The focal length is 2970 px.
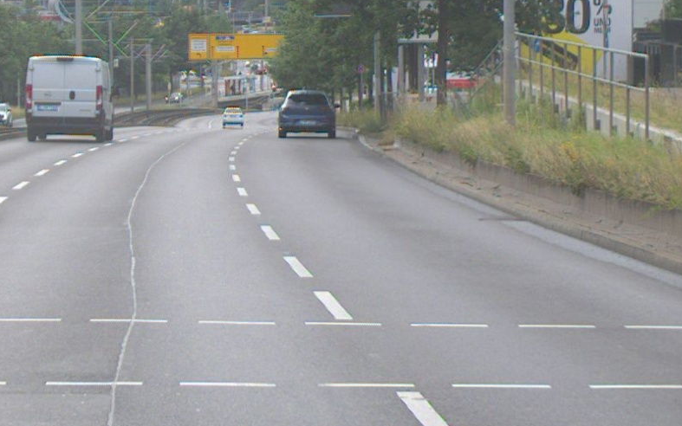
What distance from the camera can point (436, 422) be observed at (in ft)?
45.0

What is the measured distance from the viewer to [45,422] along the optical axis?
13.6 meters

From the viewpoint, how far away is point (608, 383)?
15739mm

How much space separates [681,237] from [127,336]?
11.5 meters

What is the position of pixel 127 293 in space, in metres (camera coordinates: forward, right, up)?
(21.88, -1.57, -0.59)

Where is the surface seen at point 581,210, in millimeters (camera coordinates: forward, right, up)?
(34362, 2746, 31)

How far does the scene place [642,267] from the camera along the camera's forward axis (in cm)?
2612

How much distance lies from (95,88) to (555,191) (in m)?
37.9

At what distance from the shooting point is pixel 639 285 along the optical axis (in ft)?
77.6

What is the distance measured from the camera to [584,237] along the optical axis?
30.8 meters

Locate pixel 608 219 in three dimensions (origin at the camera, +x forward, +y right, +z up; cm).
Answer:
(3278, 292, -7)

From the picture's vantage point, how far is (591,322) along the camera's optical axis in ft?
65.1

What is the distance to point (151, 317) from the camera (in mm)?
19652

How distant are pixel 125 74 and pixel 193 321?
188 ft

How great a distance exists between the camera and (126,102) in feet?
250
